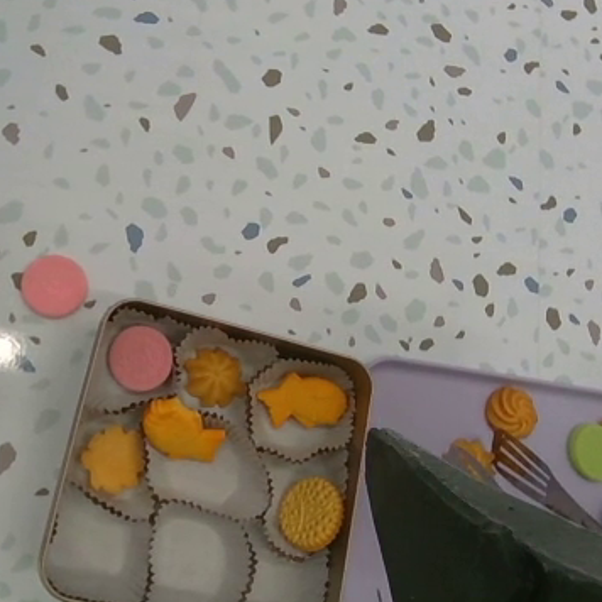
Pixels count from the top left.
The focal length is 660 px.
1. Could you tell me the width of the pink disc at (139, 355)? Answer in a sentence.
From the image, the width of the pink disc at (139, 355) is estimated at 0.042 meters.
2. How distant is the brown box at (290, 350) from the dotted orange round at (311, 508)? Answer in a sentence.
The Euclidean distance from the dotted orange round at (311, 508) to the brown box at (290, 350) measures 0.105 meters.
